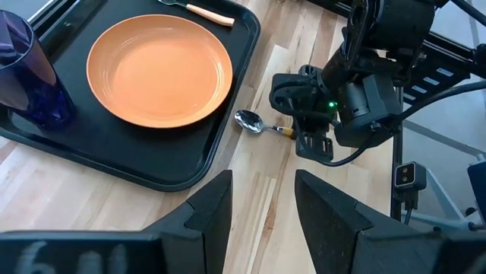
[request] Give me the fingertip distance to the plate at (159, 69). Answer in cm. A rough figure will do. Spell it out.
[reply] Forty-four centimetres.
[request] Before grasping the tray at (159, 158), should you move the gripper right? Answer yes or no.
[reply] No.
[request] Compared with the jaws, is the cup on the left or the right?
[reply] Left.
[request] Say how far the tool tip is from the spoon at (248, 120). Answer in cm. A rough figure will do. Spell it out.
[reply] Thirty-six centimetres.
[request] if the hand moves 10 centimetres straight ahead, does it still fall short of the cup
Answer yes or no.
[reply] Yes.
